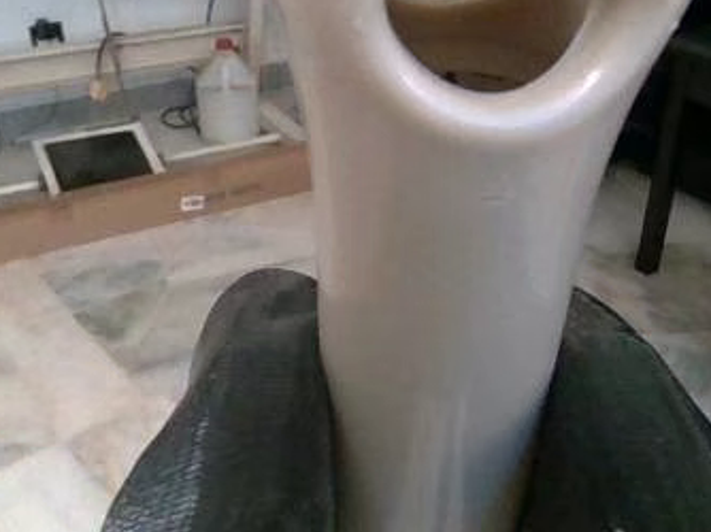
Tell me the distance from the viewpoint to the spot at (369,492). Use a full sentence.
The z-distance from the camera to the spot at (369,492) is 7.9 cm.

Where along the depth axis is the spot at (499,522), counting from the camera? Use a full sentence.
The spot at (499,522) appears at a camera distance of 8.3 cm.

The spot at (352,369) is how far from the camera? Use a full sentence.
The range from the camera to the spot at (352,369) is 7.1 cm.

Can you see whether the spot at (35,492) or the spot at (443,241) is farther from the camera? Use a full sentence.
In terms of distance to the camera, between the spot at (35,492) and the spot at (443,241) the larger belongs to the spot at (35,492).

What's the distance from my viewpoint to the spot at (680,409)? Use a full sentence.
The depth of the spot at (680,409) is 7.2 cm.

From this vantage point, how far off is the spot at (556,303)? Use a full sentence.
The z-distance from the camera to the spot at (556,303) is 6.9 cm.

how far between the spot at (352,369) and the spot at (680,409)
Use a full sentence.
distance from the spot at (352,369) to the spot at (680,409) is roughly 2.8 cm

